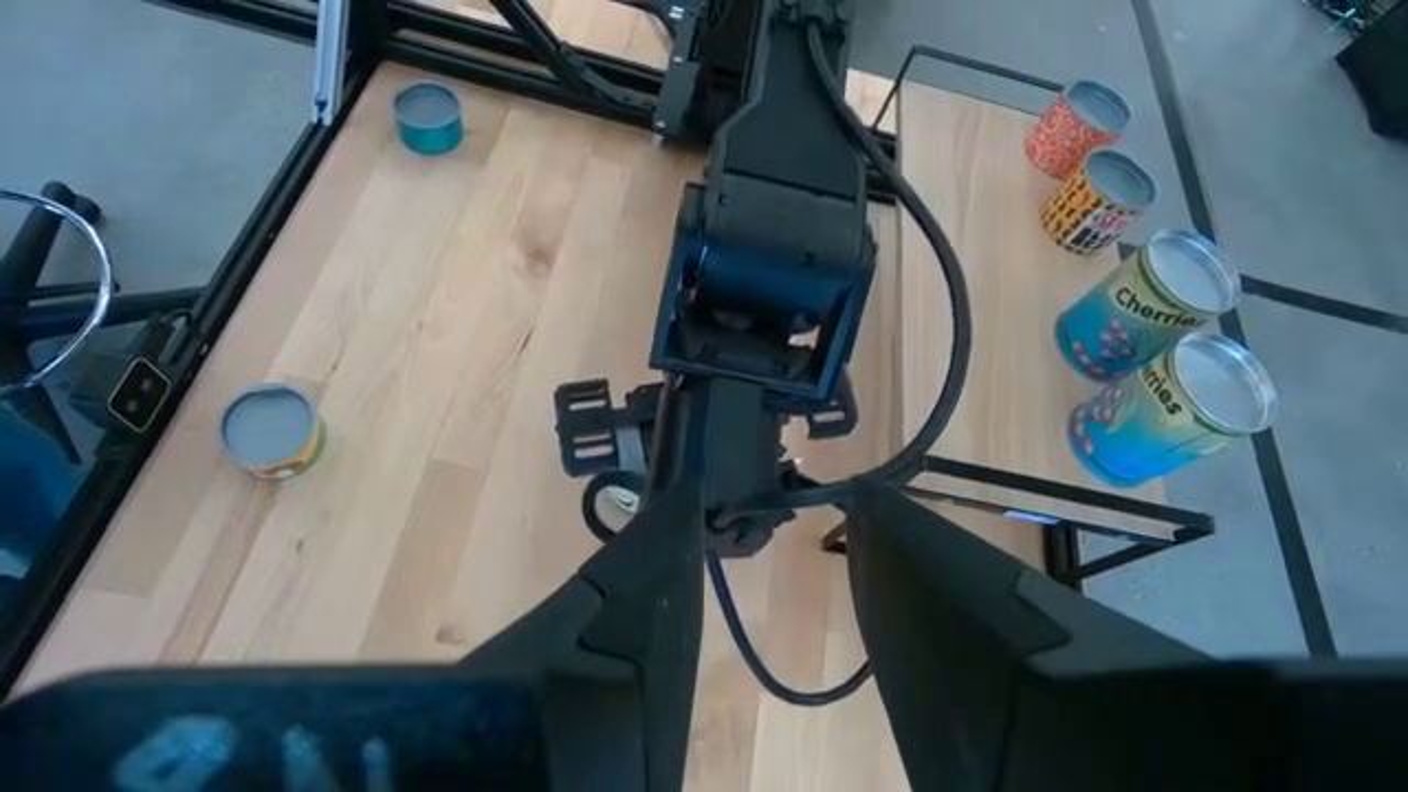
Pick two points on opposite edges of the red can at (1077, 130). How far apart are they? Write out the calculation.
Actual size ≈ 5.0 cm
Edge pixels: (1052, 105), (1094, 147)
Apparent size = √((1094 - 1052)² + (147 - 105)²) = 59 px
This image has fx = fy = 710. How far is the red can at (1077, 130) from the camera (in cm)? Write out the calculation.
Distance from the camera = focal length · actual size / apparent size = 710 · 5.0 / 59 = 60.2 cm
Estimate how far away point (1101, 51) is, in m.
2.71
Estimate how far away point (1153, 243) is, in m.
0.47
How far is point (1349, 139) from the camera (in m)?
2.76
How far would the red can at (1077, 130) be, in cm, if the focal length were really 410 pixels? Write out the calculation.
Distance from the camera = focal length · actual size / apparent size = 410 · 5.0 / 59 = 34.7 cm
